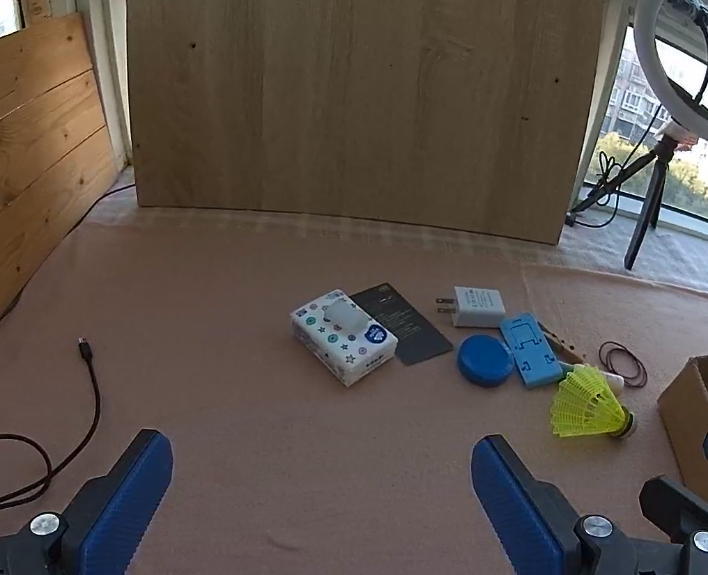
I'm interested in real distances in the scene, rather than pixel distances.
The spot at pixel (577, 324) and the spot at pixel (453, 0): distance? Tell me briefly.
roughly 36.9 centimetres

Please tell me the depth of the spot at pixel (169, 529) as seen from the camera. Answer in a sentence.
The depth is 22.9 centimetres.

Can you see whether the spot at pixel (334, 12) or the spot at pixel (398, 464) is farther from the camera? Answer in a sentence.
The more distant is the spot at pixel (334, 12).

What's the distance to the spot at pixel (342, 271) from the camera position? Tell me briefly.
About 43.9 centimetres.

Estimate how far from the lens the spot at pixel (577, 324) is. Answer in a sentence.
That's 40.9 centimetres.

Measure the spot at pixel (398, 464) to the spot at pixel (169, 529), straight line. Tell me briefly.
roughly 16.5 centimetres

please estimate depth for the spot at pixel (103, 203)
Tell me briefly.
About 51.7 centimetres from the camera.

